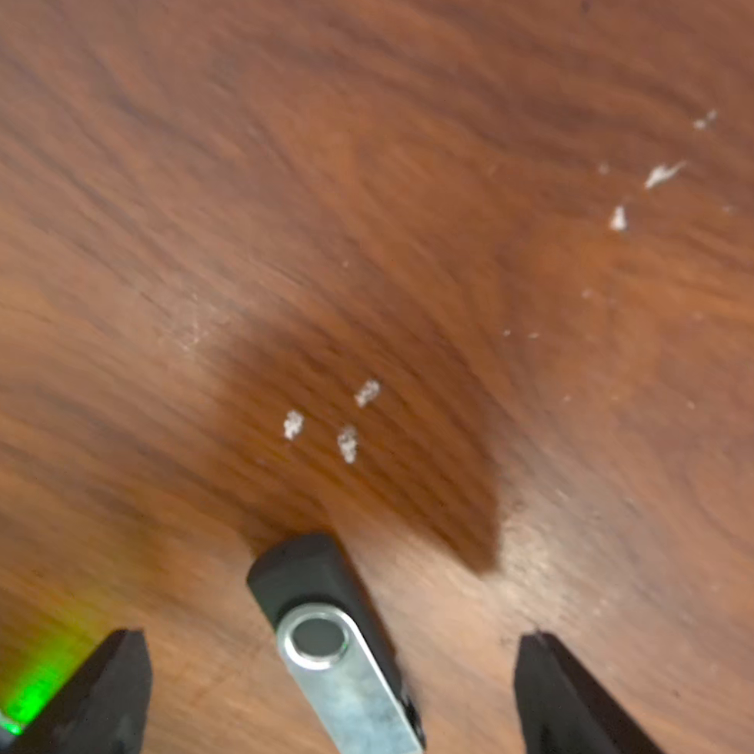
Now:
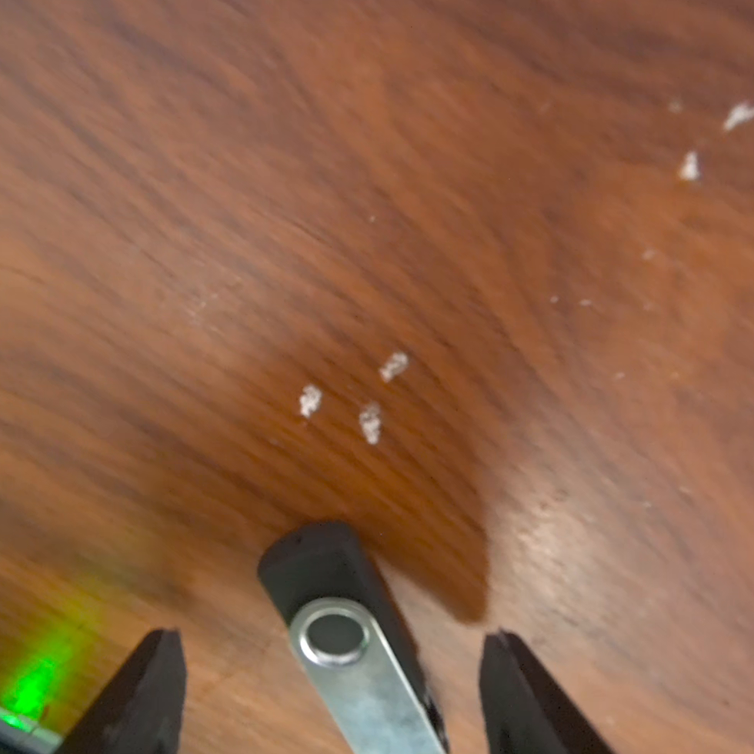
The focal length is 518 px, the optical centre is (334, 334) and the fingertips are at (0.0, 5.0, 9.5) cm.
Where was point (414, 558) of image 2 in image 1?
[390, 565]
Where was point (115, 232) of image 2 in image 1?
[117, 278]
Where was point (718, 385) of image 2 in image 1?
[653, 406]
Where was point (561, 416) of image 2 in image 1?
[517, 436]
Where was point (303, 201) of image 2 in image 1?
[284, 249]
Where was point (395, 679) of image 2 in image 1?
[373, 678]
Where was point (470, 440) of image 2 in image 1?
[437, 458]
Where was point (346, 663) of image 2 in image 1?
[328, 664]
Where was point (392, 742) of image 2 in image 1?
[372, 737]
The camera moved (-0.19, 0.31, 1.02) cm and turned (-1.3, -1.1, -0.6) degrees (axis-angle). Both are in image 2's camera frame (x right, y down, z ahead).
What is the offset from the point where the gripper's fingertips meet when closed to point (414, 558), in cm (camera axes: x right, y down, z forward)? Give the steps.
Match in image 1: (390, 565)
Lens distortion: small
With the camera's turn undone = (390, 565) rotated by (1.3, 1.1, 0.6) degrees = (397, 552)
Parallax in x = 397 - 414 = -17 px
Pixels from centre = 397 - 334 = 63 px
Depth = (focal length * move right - pixels from centre * move ahead) / parallax = (518 * (-0.19) - 63 * 1.02) / (-17) = (-98.42 - 64.26) / (-17) = -162.68 / (-17) = 9.6 cm
Right of the camera: about 1.5 cm
Down from the camera: about 3.9 cm
From the fingertips = (right, down, depth) - fingertips = (1.5, 3.9, 9.6) - (0.0, 5.0, 9.5) = (1.5, -1.1, 0.1) cm
Between the fingers? maybe
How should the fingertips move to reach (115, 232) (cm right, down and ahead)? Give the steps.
Match in image 1: (117, 278)
Lens distortion: small
With the camera's turn undone = (117, 278) rotated by (1.3, 1.1, 0.6) degrees = (129, 264)
Parallax in y = 264 - 232 = 32 px
Pixels from centre = 264 - 334 = -70 px
Depth = (focal length * move down - pixels from centre * move ahead) / parallax = (518 * 0.31 - (-70) * 1.02) / 32 = (160.58 - (-71.4)) / 32 = 231.98 / 32 = 7.2 cm
Right of the camera = (x - centre x) * depth / focal length = (115 - 334) * 7.2 / 518 = -3.0 cm
Down from the camera = (y - centre y) * depth / focal length = (232 - 334) * 7.2 / 518 = -1.4 cm
From the fingertips = (right, down, depth) - fingertips = (-3.0, -1.4, 7.2) - (0.0, 5.0, 9.5) = (-3.0, -6.4, -2.3) cm
Between the fingers? no
